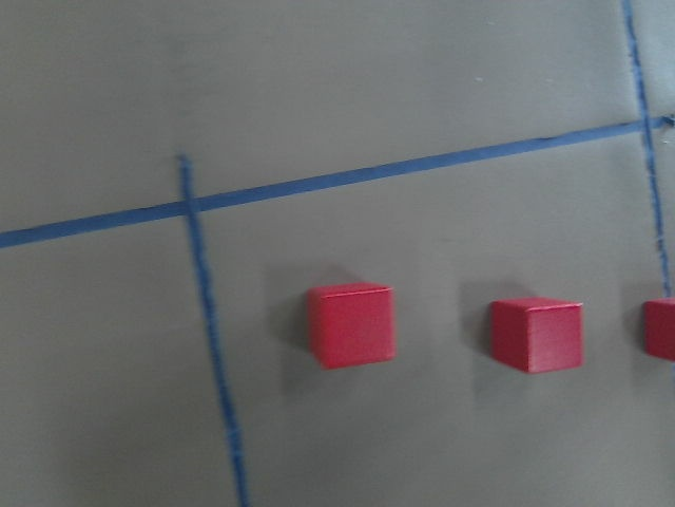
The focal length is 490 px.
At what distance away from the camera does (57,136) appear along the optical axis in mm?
327

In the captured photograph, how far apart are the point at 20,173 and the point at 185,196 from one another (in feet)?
0.343

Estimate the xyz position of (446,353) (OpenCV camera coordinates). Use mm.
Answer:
(88, 79, 399)

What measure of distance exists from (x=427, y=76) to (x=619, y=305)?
0.266 metres

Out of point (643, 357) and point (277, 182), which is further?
point (643, 357)

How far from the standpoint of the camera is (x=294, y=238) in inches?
14.44

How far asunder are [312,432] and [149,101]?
26.7cm

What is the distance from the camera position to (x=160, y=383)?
34.5 centimetres

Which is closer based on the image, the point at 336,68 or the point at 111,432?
the point at 111,432

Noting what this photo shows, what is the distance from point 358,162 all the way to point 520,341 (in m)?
0.184

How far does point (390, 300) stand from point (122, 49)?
0.823ft

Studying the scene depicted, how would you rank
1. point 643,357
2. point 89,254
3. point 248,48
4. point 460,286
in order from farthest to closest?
point 643,357
point 460,286
point 248,48
point 89,254

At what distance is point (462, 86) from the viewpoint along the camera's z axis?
39.9cm

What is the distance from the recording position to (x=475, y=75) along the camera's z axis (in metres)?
0.402

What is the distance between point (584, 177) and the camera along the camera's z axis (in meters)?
0.429

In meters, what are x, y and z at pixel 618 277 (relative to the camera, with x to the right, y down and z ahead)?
(0.252, 0.019, 0.440)

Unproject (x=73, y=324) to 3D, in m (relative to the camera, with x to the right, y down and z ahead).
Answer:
(-0.179, 0.046, 0.331)

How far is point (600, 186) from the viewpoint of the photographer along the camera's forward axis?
43.3cm

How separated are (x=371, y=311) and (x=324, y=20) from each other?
0.724ft

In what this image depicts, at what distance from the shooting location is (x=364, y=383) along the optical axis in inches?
15.03

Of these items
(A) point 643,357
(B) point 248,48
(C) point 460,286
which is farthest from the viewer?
(A) point 643,357

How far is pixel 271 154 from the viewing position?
0.362m
